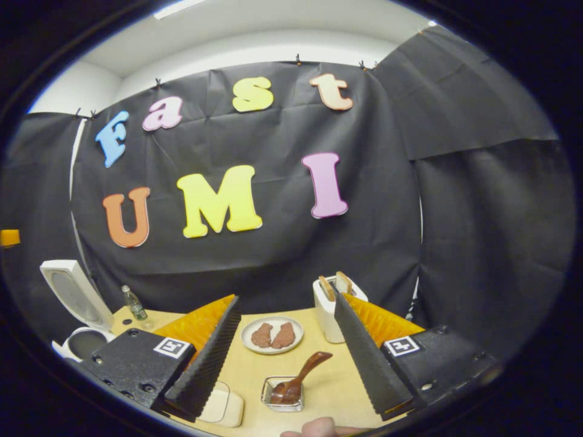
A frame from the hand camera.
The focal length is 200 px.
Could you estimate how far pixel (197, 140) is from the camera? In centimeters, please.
Around 76.5 cm.
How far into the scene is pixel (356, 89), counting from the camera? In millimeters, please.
The camera is 840 mm from pixel (356, 89).
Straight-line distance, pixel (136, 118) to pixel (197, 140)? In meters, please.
Roughly 0.453 m.
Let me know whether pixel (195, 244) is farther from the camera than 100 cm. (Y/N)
N
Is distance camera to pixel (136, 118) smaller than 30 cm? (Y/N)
N
